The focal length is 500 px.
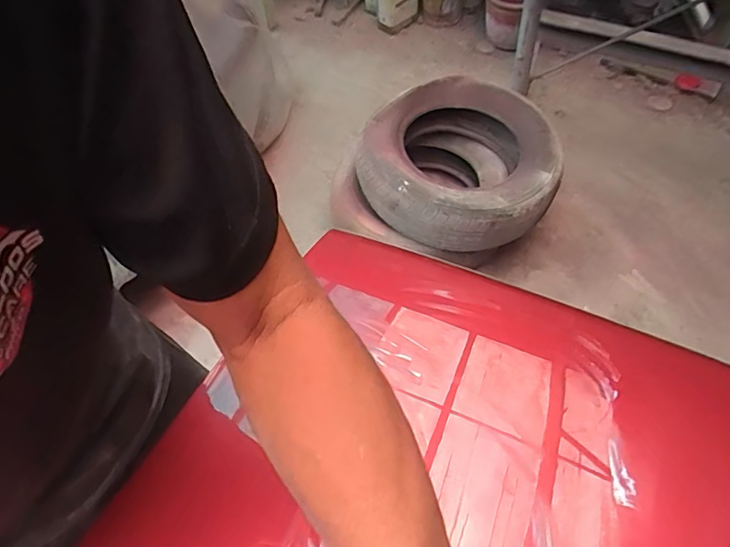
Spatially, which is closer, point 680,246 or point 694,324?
point 694,324

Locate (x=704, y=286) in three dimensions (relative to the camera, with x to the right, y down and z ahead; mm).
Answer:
(938, 36, 1382)

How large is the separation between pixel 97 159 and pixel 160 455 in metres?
0.602

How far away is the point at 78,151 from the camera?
188mm

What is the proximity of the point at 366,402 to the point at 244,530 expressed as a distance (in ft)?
1.712

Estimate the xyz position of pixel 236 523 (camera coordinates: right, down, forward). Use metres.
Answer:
(-0.174, 0.338, 0.676)

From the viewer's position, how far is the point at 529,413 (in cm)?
106.1

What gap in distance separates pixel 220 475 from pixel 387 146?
0.926 metres

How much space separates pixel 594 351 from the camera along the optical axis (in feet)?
1.873

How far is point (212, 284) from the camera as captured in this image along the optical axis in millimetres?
234

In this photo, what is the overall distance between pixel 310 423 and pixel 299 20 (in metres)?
2.394

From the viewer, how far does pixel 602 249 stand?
1521 mm

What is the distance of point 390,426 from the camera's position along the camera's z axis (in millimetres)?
268

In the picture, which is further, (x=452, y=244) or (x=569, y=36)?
(x=569, y=36)

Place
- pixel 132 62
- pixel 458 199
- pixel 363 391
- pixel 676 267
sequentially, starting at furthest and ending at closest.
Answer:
pixel 676 267 → pixel 458 199 → pixel 363 391 → pixel 132 62

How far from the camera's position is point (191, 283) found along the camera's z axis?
0.762 ft

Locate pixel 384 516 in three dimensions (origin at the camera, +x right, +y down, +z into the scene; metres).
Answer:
(0.010, 0.119, 0.244)

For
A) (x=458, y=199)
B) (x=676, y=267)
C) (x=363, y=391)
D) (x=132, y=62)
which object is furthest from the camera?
(x=676, y=267)

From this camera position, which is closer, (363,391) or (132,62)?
(132,62)

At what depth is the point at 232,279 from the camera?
239mm

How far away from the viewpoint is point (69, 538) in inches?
21.00

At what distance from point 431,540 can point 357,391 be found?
0.082m

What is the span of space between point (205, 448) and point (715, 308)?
1.345 meters
